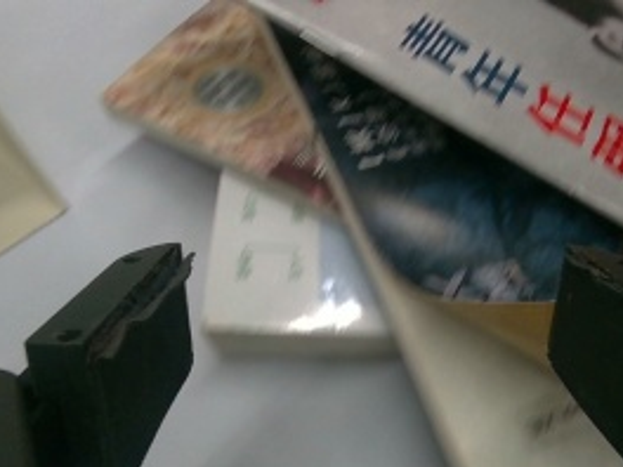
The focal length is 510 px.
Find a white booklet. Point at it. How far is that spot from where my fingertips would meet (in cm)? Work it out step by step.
Where the fingertips would meet: at (384, 291), depth ≈ 11.2 cm
White booklet: at (282, 277), depth ≈ 14.7 cm
Ahead = object depth - fingertip depth = 14.7 - 11.2 = 3.5 cm
Right of the fingertips ≈ -2.6 cm
Down from the fingertips ≈ -0.4 cm
Distance = √(ahead² + right² + down²) = √(3.5² + (-2.6)² + (-0.4)²) = 4.4 cm
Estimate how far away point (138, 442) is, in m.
0.081
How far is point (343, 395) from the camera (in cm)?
15.0
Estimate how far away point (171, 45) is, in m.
0.185
